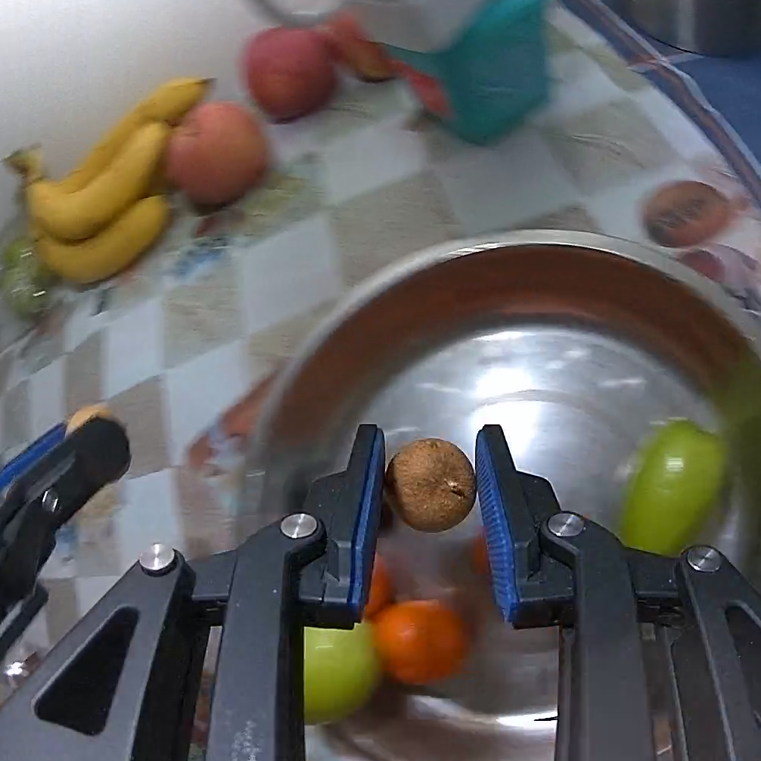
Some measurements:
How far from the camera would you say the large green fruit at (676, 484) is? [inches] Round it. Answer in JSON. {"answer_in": 5}
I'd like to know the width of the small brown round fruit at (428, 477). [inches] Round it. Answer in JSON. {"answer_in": 1}
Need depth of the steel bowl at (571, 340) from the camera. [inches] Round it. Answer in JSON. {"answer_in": 8}
